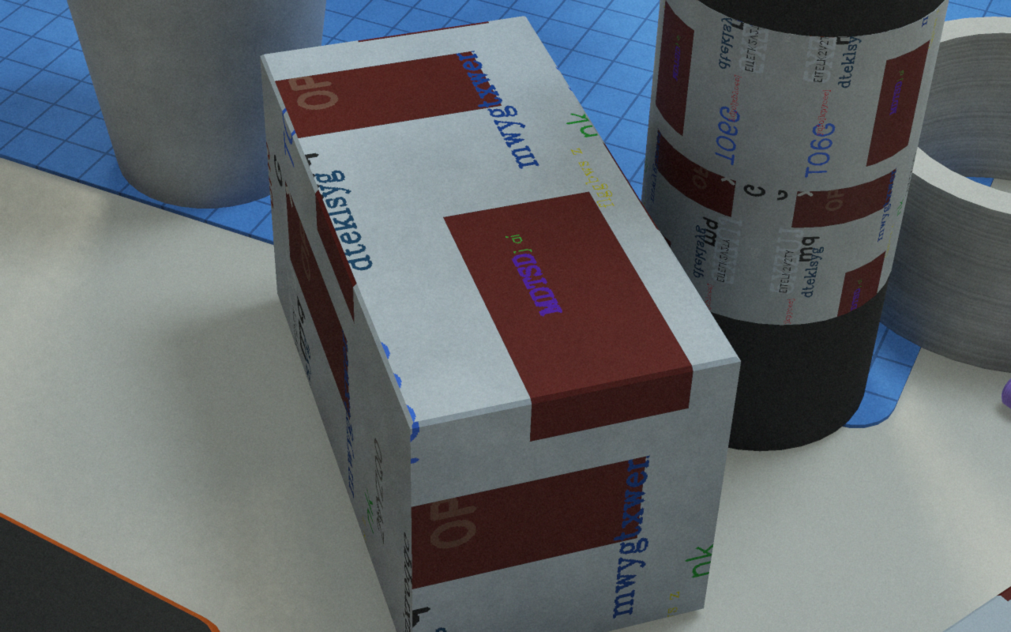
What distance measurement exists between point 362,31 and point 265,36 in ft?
0.363

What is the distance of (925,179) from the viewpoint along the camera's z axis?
1.423 ft

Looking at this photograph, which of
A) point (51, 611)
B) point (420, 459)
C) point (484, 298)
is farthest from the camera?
point (51, 611)

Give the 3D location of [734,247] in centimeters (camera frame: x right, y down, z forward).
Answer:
(5.0, -1.5, 39.3)

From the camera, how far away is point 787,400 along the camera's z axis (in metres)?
0.420

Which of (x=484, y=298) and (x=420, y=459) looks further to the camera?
(x=484, y=298)

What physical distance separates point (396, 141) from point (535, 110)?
33 mm

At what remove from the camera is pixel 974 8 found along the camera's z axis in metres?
0.589

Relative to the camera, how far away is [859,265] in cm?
39.9

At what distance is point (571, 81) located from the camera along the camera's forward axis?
549 mm

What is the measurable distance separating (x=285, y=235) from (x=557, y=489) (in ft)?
0.385

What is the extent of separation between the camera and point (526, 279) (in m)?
0.360

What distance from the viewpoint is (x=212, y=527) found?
0.408 metres

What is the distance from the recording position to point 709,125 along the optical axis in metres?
0.378

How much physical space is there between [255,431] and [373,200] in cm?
8.1

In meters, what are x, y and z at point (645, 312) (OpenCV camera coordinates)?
(0.028, -0.001, 0.353)

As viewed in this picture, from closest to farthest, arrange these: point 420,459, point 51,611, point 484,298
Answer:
point 420,459, point 484,298, point 51,611

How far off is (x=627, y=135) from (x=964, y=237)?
12.5 cm

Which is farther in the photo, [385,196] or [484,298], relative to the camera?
[385,196]

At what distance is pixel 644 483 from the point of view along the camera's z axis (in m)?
0.358

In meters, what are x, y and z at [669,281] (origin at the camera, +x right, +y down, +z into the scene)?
(0.033, -0.007, 0.361)

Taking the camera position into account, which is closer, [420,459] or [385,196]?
[420,459]

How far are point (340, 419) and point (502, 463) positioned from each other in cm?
7.4
